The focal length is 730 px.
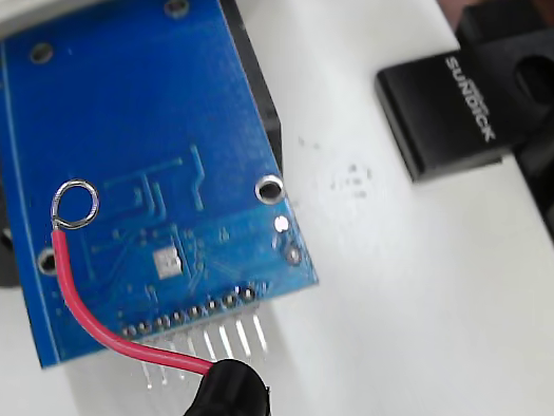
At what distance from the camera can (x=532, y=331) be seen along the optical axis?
277mm

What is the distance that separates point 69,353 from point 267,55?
0.568 ft

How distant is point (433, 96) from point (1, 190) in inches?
6.93

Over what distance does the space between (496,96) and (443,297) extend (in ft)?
0.289

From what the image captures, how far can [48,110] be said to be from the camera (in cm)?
22.4

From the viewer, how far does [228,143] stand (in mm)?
220

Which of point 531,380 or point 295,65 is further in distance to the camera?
point 295,65

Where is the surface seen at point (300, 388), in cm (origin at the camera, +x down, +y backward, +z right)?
(6.9, -27.2, 0.8)

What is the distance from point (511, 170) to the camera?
30.0 cm

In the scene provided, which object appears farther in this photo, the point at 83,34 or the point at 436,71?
the point at 436,71

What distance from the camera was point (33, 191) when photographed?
21.3 cm

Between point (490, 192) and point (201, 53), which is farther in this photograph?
point (490, 192)

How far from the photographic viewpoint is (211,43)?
0.767 ft

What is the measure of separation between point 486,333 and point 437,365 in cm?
2.4

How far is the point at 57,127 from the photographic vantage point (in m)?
0.221

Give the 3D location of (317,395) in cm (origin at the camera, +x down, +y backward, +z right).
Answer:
(7.1, -27.1, 1.5)

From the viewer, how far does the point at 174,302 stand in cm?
20.2

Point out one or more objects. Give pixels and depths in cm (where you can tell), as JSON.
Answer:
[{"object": "red wire", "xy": [100, 325]}, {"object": "black block labelled SUNLOCK", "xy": [459, 109], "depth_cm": 29.2}, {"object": "blue circuit board", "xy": [153, 150], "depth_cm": 21.9}]
